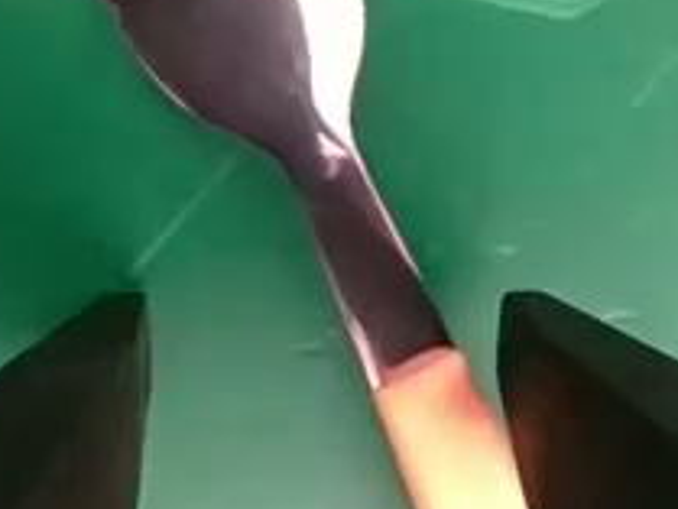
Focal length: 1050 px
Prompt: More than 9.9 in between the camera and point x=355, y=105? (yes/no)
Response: no

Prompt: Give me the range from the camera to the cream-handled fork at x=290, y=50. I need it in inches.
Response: The cream-handled fork at x=290, y=50 sits 4.1 in from the camera.

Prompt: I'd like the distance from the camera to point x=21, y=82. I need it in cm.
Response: Point x=21, y=82 sits 9.7 cm from the camera.

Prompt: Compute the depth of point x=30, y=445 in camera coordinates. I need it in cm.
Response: From the lens, point x=30, y=445 is about 7.1 cm away.

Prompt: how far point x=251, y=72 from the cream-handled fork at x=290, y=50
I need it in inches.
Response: The straight-line distance between point x=251, y=72 and the cream-handled fork at x=290, y=50 is 0.2 in.

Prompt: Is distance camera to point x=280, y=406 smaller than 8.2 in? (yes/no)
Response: yes

